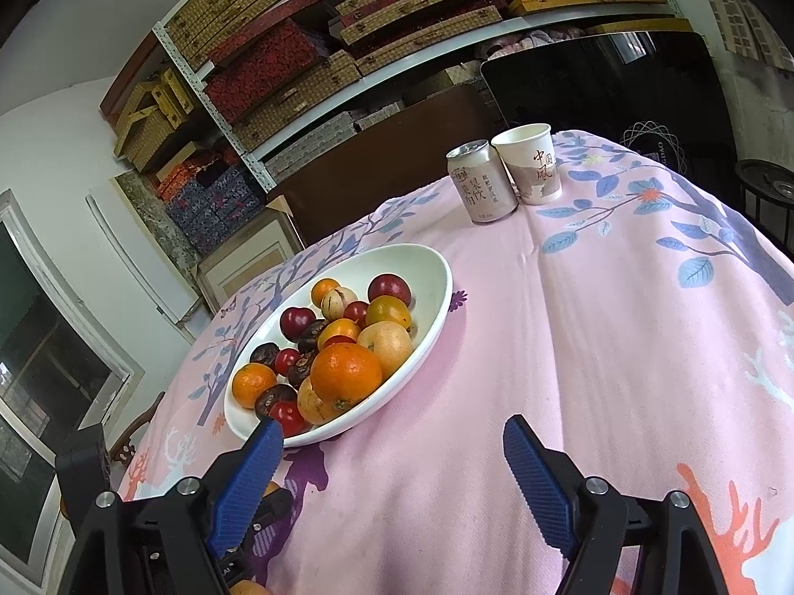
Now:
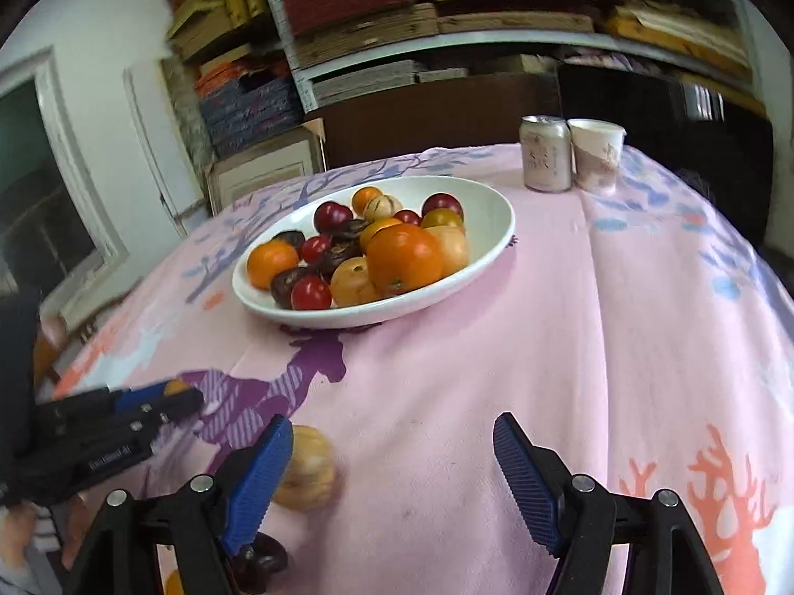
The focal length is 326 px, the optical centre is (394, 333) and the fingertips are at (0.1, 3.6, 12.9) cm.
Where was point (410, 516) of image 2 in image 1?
out of view
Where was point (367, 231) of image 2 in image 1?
[322, 337]
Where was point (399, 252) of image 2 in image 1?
[334, 374]
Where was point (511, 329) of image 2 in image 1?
[462, 409]
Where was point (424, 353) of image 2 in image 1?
[386, 452]
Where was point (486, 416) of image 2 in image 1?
[444, 505]
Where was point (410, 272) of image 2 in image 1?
[348, 391]
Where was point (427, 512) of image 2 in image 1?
[404, 594]
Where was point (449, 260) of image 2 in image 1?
[389, 360]
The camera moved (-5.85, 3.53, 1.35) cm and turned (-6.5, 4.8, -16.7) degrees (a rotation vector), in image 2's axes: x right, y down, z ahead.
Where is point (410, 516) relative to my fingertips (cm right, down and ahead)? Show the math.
In image 1: out of view, so can't triangulate
Estimated depth ~ 12.9 cm
Right of the camera ~ 0.7 cm
Down from the camera ~ 8.2 cm
From the fingertips = (right, down, depth) - fingertips = (0.7, 8.2, 12.9) - (0.1, 3.6, 12.9) = (0.6, 4.6, 0.0) cm
Between the fingers? no
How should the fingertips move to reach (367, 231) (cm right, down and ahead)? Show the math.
In image 1: (322, 337)
Lens distortion: small
Without the rotation = (322, 337) rotated by (6.5, -4.8, 16.7) degrees = (300, 274)
Parallax in x = 300 - 367 = -67 px
Pixels from centre = 300 - 394 = -94 px
Depth = (focal length * move right - pixels from centre * move ahead) / parallax = (326 * (-5.85) - (-94) * 1.35) / (-67) = (-1907.1 - (-126.9)) / (-67) = -1780.2 / (-67) = 26.6 cm
Right of the camera ~ -2.3 cm
Down from the camera ~ -8.7 cm
From the fingertips = (right, down, depth) - fingertips = (-2.3, -8.7, 26.6) - (0.1, 3.6, 12.9) = (-2.4, -12.3, 13.7) cm
Between the fingers? no
